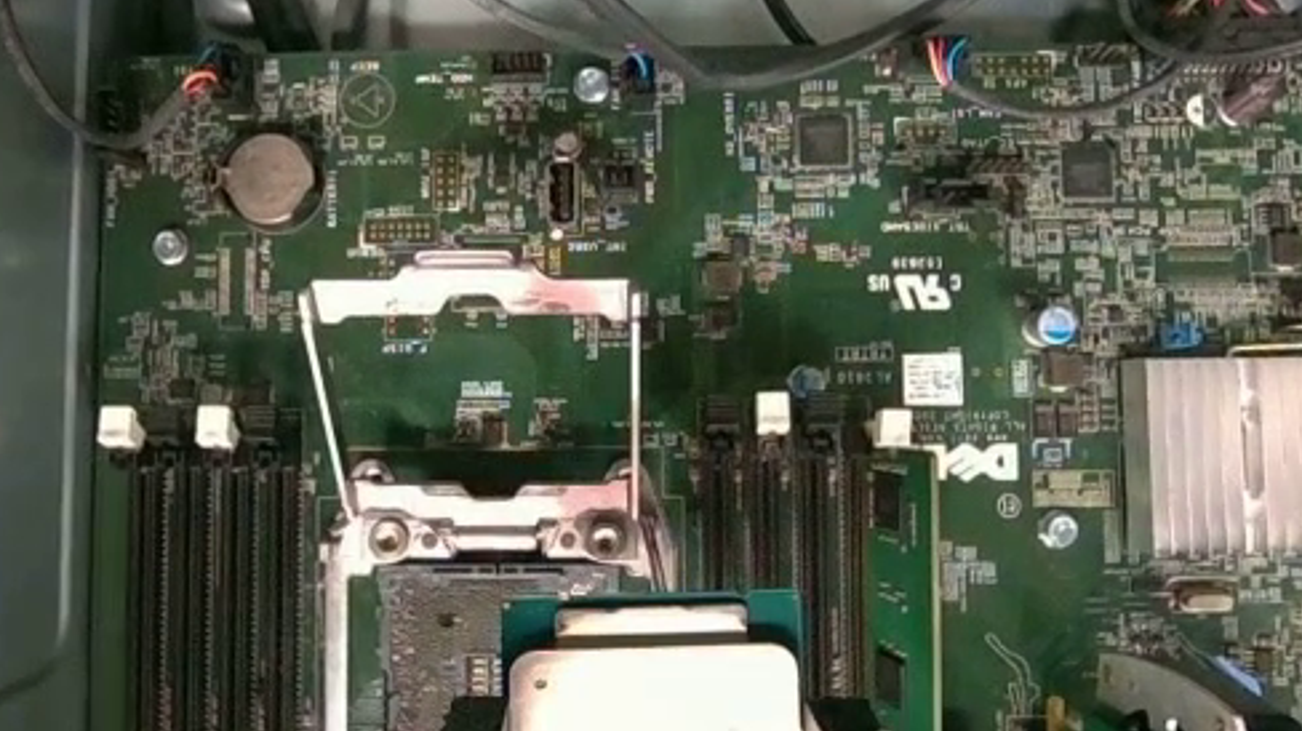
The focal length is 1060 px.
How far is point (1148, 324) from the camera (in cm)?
23.1
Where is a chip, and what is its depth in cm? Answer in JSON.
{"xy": [823, 134], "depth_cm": 23.5}
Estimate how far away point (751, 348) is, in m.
0.232
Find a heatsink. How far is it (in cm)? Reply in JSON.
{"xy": [1236, 446], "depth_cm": 21.7}
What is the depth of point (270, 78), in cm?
23.9
